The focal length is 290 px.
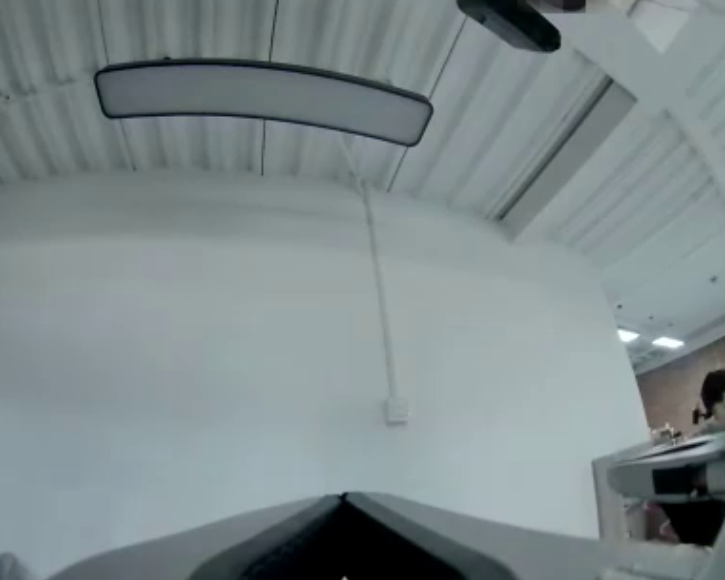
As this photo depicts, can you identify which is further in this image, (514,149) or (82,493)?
(514,149)

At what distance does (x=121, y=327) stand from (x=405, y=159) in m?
1.498

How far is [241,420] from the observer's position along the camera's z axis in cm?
76.9

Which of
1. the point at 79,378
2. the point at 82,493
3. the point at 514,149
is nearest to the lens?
the point at 82,493

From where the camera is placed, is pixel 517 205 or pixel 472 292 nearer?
pixel 472 292

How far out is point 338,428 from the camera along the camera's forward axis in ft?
2.789

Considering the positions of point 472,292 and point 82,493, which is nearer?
point 82,493

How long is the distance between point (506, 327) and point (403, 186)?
94.6 cm

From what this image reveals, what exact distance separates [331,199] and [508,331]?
1.105 meters

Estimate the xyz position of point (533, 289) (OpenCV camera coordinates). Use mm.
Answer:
(1020, -35, 1624)

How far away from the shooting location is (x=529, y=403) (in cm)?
115.4

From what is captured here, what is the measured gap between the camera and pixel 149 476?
0.586m

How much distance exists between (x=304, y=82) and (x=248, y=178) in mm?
705

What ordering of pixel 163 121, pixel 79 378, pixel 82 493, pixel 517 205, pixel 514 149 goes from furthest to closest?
1. pixel 517 205
2. pixel 514 149
3. pixel 163 121
4. pixel 79 378
5. pixel 82 493

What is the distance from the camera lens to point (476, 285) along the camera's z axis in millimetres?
1452

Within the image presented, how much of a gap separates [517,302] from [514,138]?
86.6 cm

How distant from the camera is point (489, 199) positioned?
174.6cm

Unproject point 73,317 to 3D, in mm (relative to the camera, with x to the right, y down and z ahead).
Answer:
(-1046, 48, 755)

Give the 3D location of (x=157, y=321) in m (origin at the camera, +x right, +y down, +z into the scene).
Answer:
(-0.714, 0.085, 0.856)

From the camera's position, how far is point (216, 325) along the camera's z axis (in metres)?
0.919

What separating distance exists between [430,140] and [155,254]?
1366mm

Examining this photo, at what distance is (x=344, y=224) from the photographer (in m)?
1.394

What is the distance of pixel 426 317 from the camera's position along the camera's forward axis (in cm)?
122.5
